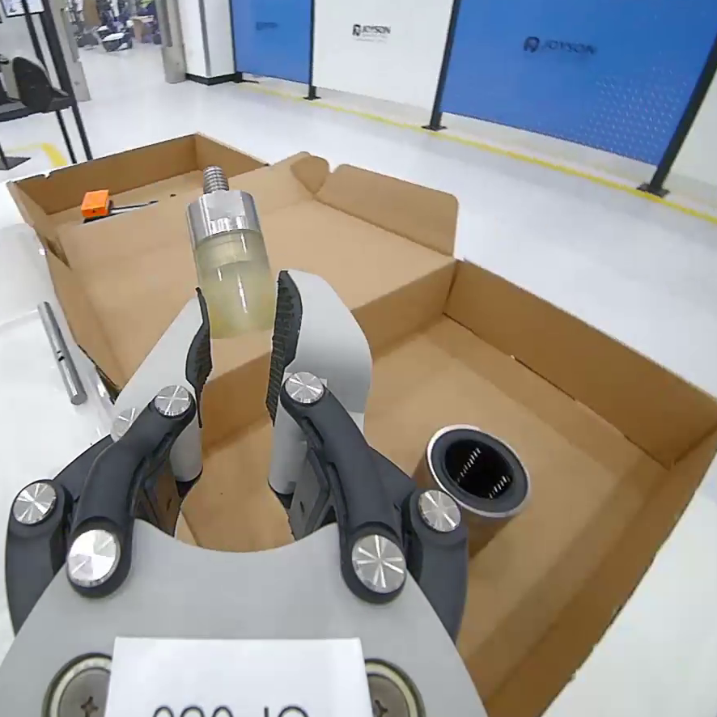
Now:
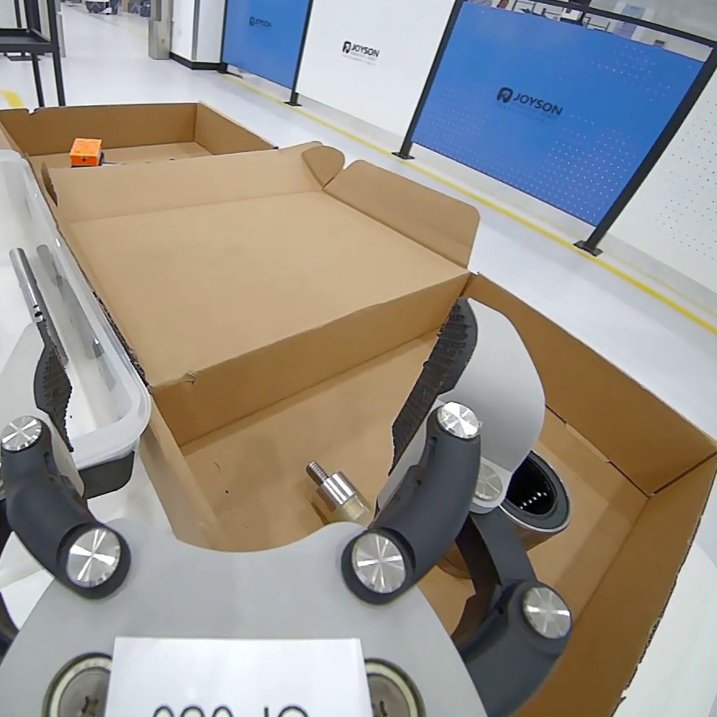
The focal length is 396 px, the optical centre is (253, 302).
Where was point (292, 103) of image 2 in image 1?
[311, 97]
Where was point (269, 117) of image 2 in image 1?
[288, 118]
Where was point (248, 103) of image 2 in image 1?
[266, 108]
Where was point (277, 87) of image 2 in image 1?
[294, 85]
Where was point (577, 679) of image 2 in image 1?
[551, 660]
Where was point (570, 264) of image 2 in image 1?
[636, 210]
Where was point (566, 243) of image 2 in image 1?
[628, 189]
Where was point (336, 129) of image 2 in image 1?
[360, 115]
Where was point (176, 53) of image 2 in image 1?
[191, 73]
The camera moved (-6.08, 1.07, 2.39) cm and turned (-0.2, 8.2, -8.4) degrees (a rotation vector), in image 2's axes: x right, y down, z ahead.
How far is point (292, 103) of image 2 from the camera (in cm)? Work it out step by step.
Match in image 1: (311, 97)
Lens distortion: small
With the camera's turn undone = (311, 97) rotated by (0.2, -8.2, 8.4) degrees = (283, 105)
Disparity in x = 283 - 292 = -9 px, too small to triangulate
Depth ~ 359.5 cm
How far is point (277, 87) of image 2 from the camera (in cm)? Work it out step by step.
Match in image 1: (294, 85)
Lens distortion: too large to triangulate
Depth ~ 399.9 cm
